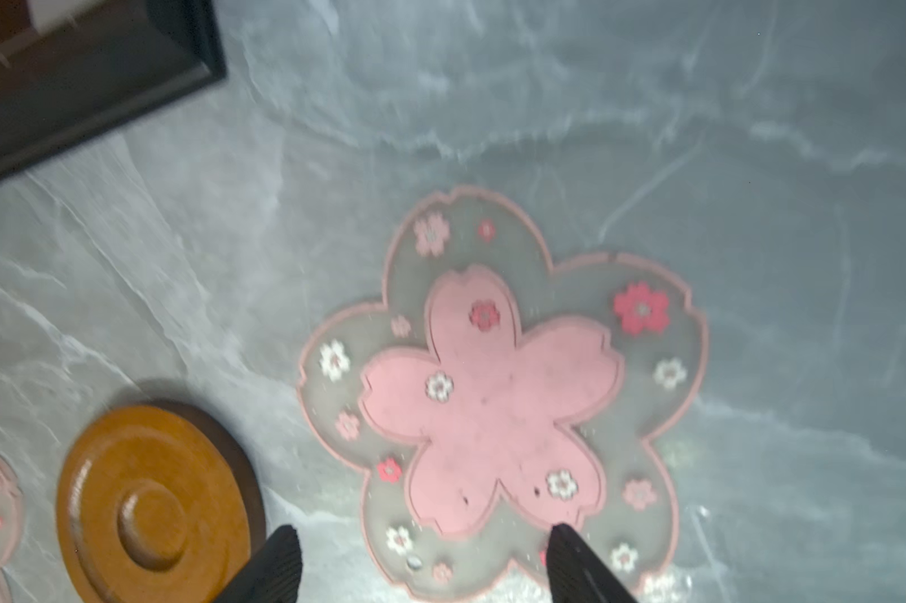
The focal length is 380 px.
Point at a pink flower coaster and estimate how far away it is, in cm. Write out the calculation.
Position in the image: (516, 372)
Edges: (464, 599), (526, 215)
Size in pixels = √((526 − 464)² + (599 − 215)²) = 389 px
True size ≈ 14.5 cm
Distance = focal length × true size ÷ size in pixels = 380 × 14.5 ÷ 389 = 14.2 cm
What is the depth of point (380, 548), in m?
0.16
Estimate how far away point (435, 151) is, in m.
0.15
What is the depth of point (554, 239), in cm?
14.1
